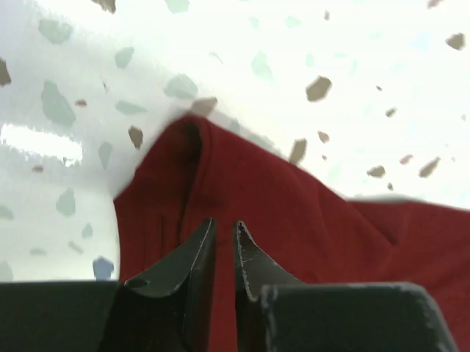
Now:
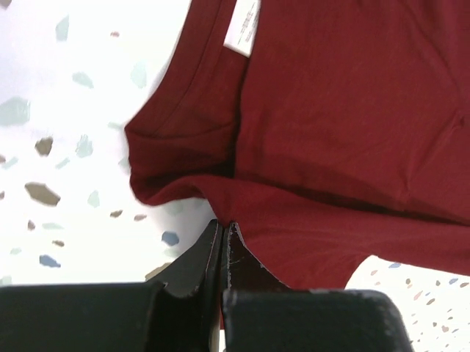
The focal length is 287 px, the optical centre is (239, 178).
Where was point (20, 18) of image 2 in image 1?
out of view
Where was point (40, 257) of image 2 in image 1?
out of view
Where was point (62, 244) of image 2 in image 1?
out of view
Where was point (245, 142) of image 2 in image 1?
hidden
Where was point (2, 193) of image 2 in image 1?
out of view
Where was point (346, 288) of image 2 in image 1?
on the gripper
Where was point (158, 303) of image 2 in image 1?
on the gripper
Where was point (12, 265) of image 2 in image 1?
out of view
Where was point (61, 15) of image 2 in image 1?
out of view
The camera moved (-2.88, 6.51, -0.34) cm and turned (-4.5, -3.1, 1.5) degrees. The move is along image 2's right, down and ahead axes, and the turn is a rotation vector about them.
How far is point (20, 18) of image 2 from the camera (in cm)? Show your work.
Match in image 1: out of view, so can't triangulate
Depth ≈ 14.2 cm
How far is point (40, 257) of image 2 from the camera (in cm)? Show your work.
Match in image 1: out of view, so can't triangulate
Depth ≈ 20.1 cm
